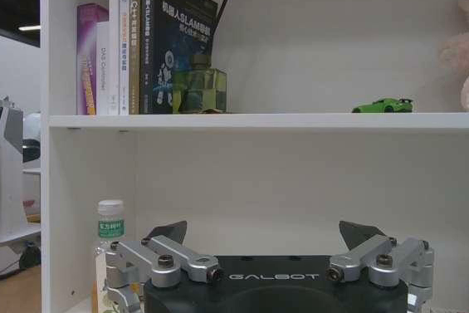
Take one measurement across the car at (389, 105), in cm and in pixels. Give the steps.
True span ≈ 7.5 cm
Opposite edges: (356, 106), (413, 105)
Span in the image = sqrt((413 - 356)^2 + (106 - 105)^2) = 57 px
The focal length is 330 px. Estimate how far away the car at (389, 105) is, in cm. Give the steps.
Depth = focal length * true span / span in the image = 330 * 7.5 / 57 = 43.4 cm
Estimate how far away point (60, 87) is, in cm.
55.1
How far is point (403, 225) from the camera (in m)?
0.606
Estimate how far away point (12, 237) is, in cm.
239.9
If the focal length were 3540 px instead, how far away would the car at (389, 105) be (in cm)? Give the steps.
Depth = focal length * true span / span in the image = 3540 * 7.5 / 57 = 465.8 cm
